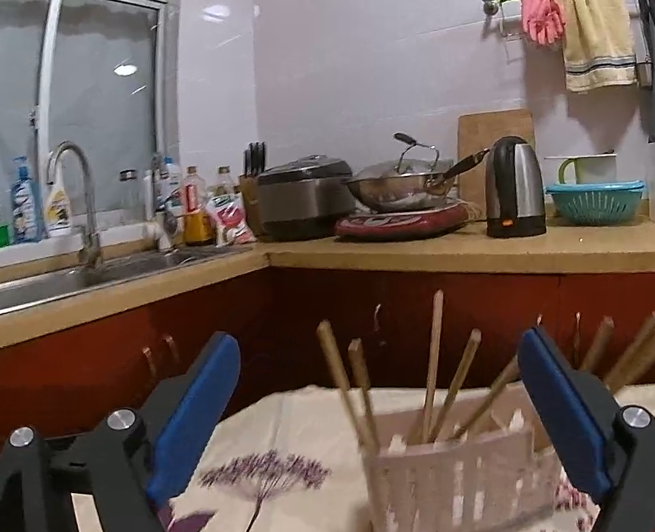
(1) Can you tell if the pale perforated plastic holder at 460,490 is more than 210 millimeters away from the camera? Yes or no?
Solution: Yes.
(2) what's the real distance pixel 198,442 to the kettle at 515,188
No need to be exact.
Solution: 853 millimeters.
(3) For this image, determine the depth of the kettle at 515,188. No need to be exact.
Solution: 791 millimeters.
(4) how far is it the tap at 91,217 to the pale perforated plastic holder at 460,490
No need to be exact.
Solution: 1173 millimeters.
